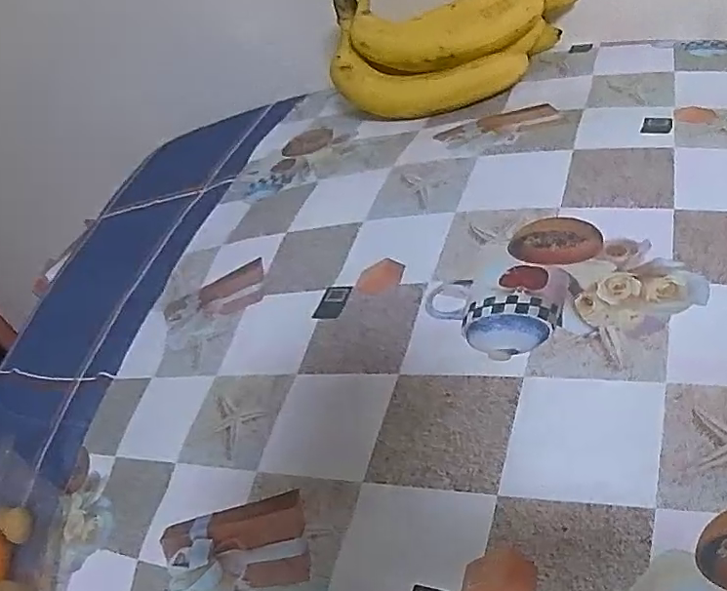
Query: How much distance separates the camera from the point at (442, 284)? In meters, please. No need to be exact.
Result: 0.33 meters
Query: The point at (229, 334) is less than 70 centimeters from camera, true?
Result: yes
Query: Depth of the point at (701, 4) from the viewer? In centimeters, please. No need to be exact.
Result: 42 centimeters
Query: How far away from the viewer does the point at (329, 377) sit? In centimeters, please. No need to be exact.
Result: 33 centimeters
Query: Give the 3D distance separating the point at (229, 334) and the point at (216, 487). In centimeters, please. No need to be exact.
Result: 11 centimeters
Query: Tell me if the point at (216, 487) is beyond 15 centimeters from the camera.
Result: yes
